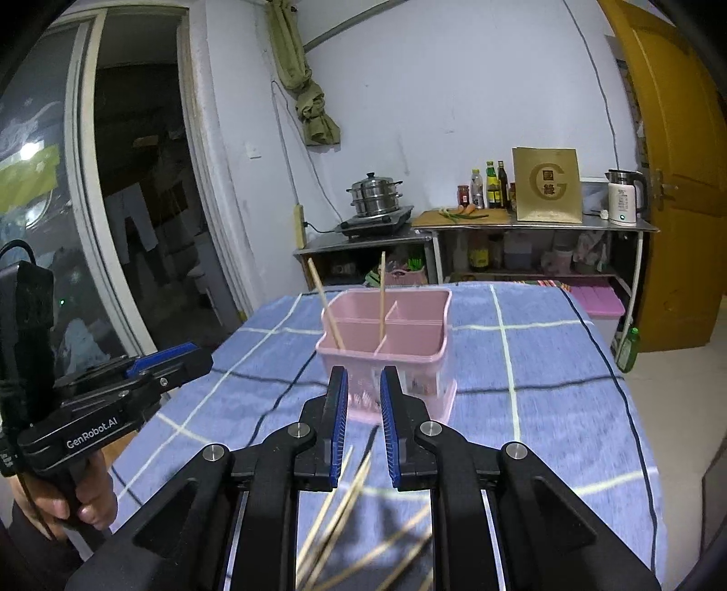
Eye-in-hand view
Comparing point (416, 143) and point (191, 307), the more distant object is point (191, 307).
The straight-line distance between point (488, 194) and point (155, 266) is 3.52 m.
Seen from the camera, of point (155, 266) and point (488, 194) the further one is point (155, 266).
